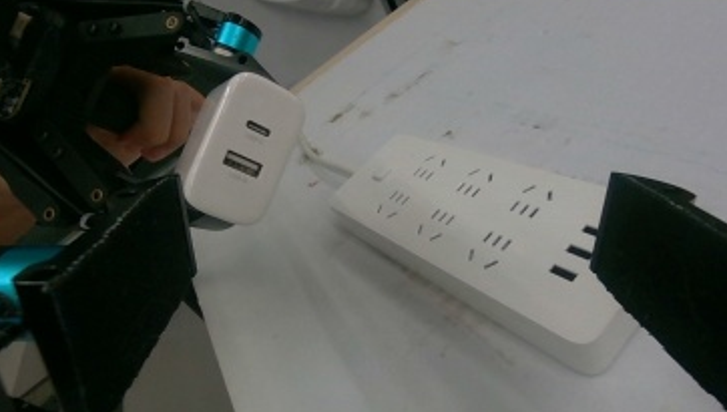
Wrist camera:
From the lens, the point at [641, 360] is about 19 cm away.
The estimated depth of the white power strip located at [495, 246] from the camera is 24 cm.
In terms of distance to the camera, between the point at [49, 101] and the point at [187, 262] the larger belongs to the point at [49, 101].
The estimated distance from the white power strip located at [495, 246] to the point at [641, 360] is 8 cm.
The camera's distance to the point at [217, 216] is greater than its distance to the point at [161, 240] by 6 cm.
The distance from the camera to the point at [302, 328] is 30 cm.
